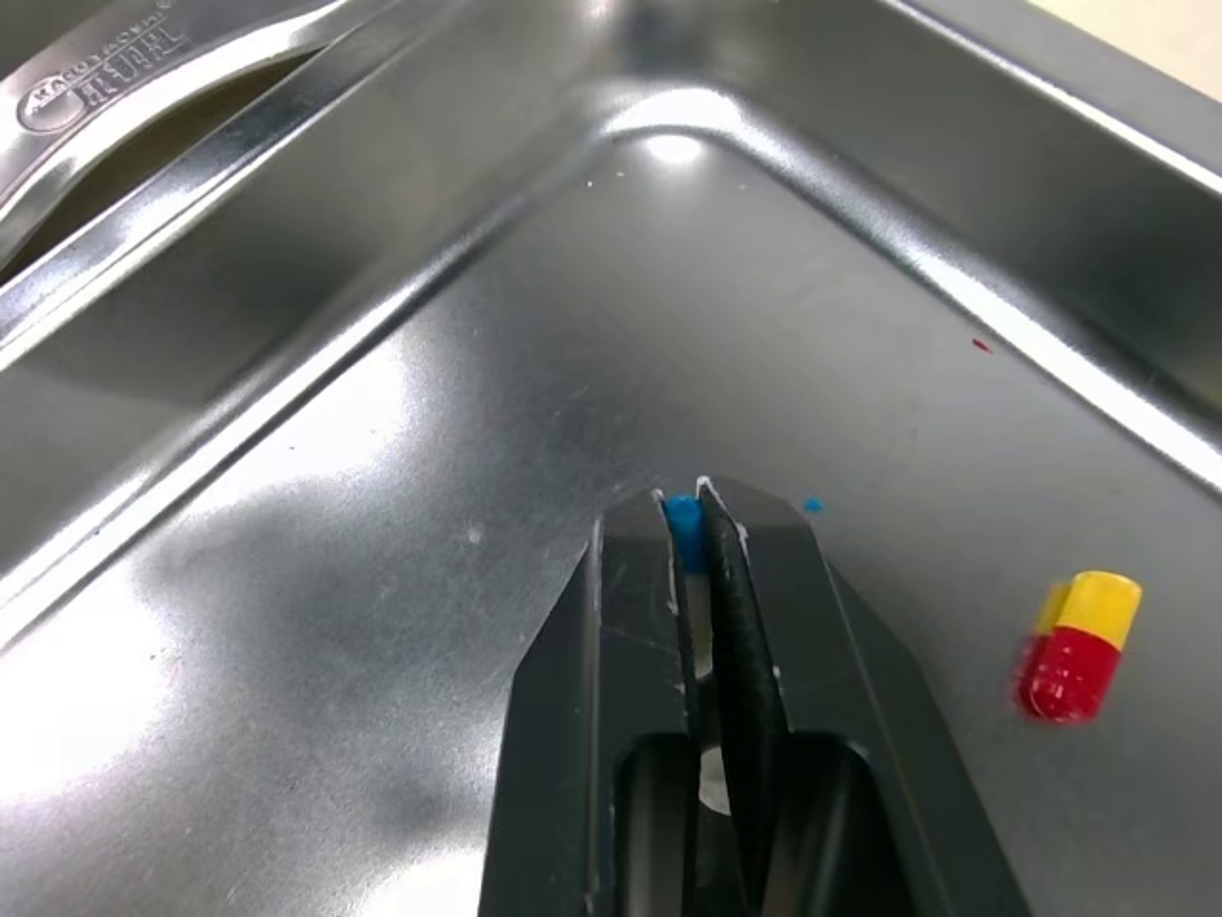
### Let me know the length of the red-yellow capsule at (x=1072, y=660). Measure in millimetres. Roughly is fine.
21

### From the camera, how far is the red-yellow capsule at (x=1072, y=660)? Measure in millimetres. Roughly is fine.
93

